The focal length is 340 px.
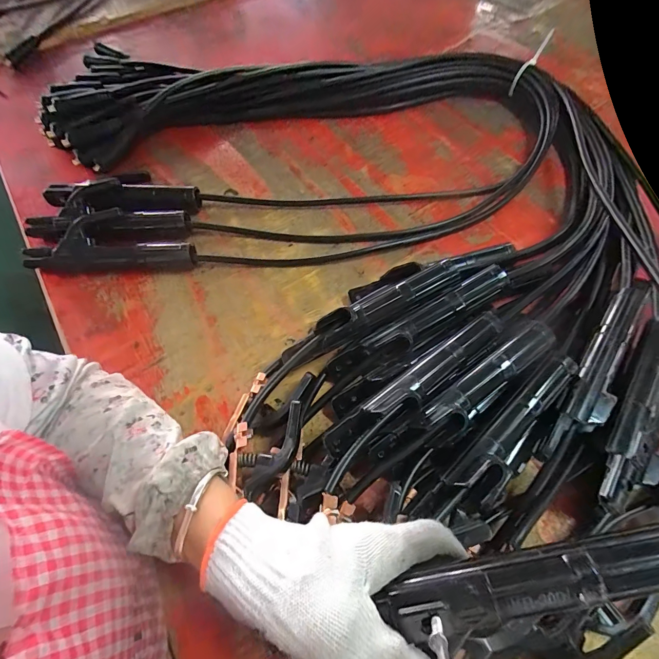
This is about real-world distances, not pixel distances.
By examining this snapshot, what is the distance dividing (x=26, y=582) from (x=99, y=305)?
0.308 m

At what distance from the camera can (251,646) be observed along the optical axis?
0.846 feet

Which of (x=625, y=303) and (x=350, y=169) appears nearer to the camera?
(x=625, y=303)

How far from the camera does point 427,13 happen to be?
0.818m

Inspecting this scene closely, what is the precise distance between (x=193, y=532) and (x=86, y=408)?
0.392 feet

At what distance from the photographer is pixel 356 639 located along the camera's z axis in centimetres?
15.0

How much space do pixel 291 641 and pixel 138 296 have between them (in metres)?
0.362

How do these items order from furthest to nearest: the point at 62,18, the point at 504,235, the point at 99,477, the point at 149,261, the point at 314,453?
1. the point at 62,18
2. the point at 504,235
3. the point at 149,261
4. the point at 314,453
5. the point at 99,477

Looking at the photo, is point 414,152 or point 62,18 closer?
point 414,152

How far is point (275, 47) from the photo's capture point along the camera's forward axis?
2.423 feet

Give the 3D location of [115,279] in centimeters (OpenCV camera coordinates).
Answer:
(-25.2, -5.9, 40.1)

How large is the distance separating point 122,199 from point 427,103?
45.4cm

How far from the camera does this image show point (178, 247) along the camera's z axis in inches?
15.16

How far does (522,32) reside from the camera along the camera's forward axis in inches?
24.80

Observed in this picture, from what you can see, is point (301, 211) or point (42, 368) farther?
point (301, 211)

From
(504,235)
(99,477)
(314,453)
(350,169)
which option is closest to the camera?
(99,477)

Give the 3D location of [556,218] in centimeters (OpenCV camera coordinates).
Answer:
(29.7, -14.5, 44.5)

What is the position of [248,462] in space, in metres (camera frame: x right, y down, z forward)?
(-0.065, 0.107, 0.272)

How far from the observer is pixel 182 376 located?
1.150ft

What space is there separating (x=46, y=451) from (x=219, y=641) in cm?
19.5

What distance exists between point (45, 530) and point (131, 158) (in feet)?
1.582

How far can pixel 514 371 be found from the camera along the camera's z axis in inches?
11.61

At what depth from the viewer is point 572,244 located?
38.6 centimetres
